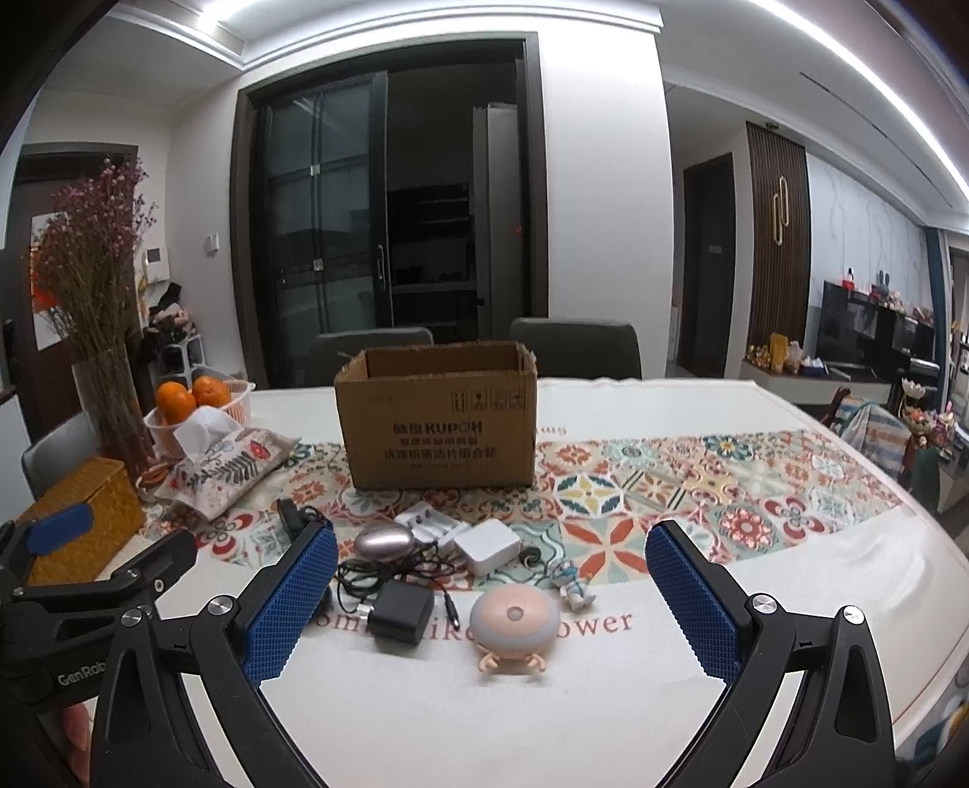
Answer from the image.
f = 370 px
Should I tell someone to clear more table space for the white charger cube located at (486, 545) than for the cardboard box located at (435, 414)?
a: no
b: yes
a
Which would be easier to squeeze onto a nearly full shelf, the cardboard box located at (435, 414) or the white charger cube located at (486, 545)?
a: the cardboard box
b: the white charger cube
b
